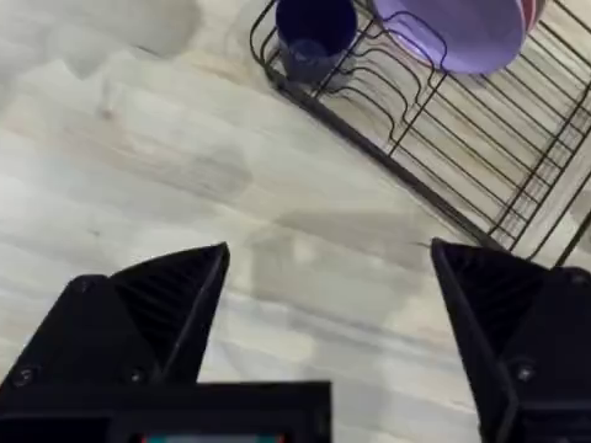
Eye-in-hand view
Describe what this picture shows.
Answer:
A black gripper is above a pale, wood-patterned surface, with a dark wire rack holding a dark blue cup and a light purple dish near the top.
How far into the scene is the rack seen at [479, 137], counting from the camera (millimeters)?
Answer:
Looks like 544 mm.
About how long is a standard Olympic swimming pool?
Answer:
50 meters
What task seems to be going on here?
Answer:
Loading or unloading a dish rack
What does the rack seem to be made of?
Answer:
It seems to be made of dark metal wire.
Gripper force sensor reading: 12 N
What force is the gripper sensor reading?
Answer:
The gripper force sensor reads 12 N.
